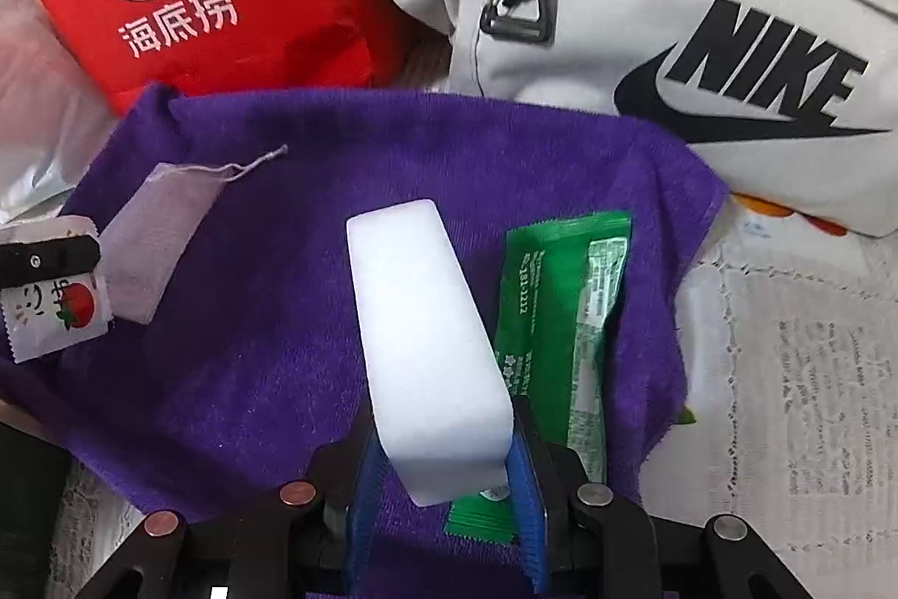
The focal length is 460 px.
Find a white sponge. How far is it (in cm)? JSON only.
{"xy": [421, 336], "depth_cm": 11.2}
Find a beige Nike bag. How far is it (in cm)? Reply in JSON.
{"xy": [733, 11], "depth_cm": 12.6}
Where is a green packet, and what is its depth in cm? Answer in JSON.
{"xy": [563, 322], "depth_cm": 15.4}
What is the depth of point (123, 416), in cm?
17.0
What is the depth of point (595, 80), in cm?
17.6
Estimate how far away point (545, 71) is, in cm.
18.2
